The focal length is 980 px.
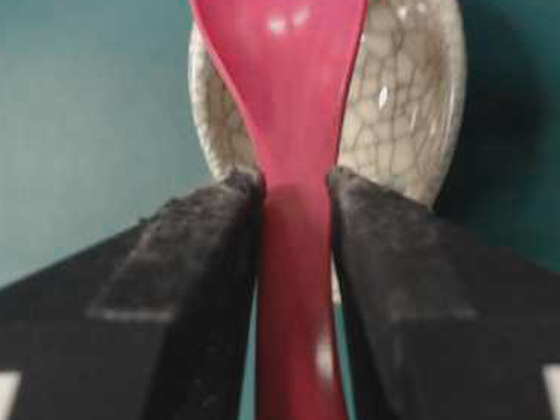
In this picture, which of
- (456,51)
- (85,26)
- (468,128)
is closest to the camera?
(456,51)

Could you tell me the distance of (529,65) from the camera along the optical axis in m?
0.234

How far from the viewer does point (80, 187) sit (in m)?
0.258

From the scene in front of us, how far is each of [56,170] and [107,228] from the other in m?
0.022

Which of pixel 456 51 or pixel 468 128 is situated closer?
pixel 456 51

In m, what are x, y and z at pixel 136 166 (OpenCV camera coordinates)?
(-0.037, -0.011, 0.255)

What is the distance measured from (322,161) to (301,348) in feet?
0.112

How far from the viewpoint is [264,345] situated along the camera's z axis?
154 millimetres

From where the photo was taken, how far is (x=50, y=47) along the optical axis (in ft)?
0.879

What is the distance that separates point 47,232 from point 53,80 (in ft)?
0.137

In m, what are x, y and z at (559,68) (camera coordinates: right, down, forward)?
(0.067, -0.034, 0.232)

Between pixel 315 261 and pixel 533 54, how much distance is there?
0.343 ft

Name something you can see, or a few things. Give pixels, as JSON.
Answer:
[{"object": "spoon", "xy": [282, 15]}]

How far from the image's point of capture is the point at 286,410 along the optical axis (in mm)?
146

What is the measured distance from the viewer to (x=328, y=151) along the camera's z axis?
0.169m

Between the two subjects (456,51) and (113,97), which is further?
(113,97)

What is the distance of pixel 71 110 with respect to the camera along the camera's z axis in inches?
10.35

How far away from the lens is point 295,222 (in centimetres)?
16.2
